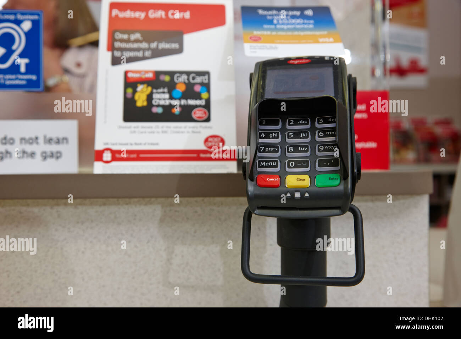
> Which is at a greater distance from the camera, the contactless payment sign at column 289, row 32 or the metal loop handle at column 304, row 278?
the contactless payment sign
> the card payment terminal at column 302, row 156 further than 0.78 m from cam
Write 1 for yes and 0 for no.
0
